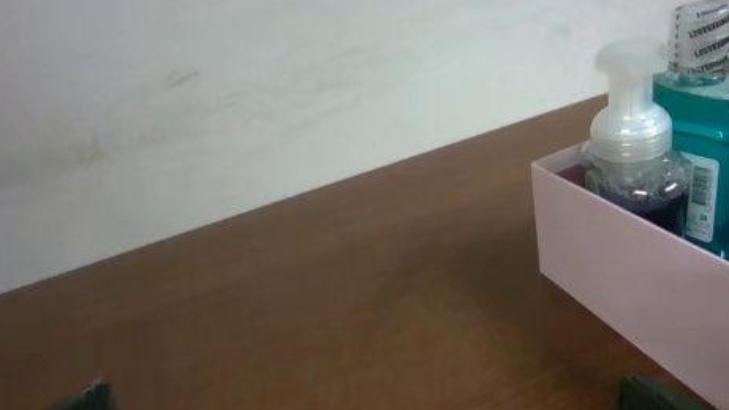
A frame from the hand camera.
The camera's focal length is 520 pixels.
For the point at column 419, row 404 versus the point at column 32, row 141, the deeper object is the point at column 32, row 141.
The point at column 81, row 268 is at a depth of 60 cm.
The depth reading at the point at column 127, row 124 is 56 cm.
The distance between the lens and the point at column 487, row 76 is 63 cm.
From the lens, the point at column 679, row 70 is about 29 cm away.
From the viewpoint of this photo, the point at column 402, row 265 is 44 cm away.
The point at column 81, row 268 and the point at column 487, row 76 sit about 54 cm from each other.
